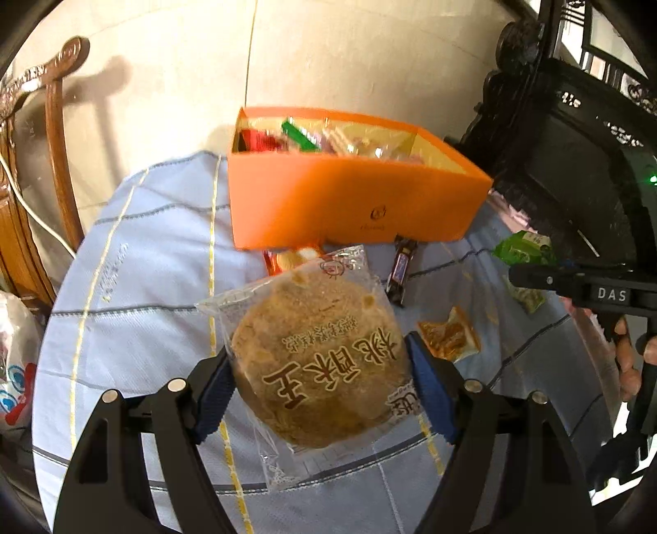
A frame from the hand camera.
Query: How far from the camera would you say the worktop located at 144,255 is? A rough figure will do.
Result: 10 inches.
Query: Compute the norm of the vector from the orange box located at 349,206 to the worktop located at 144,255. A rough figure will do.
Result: 10 inches.
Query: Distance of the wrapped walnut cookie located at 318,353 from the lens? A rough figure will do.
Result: 4 inches.
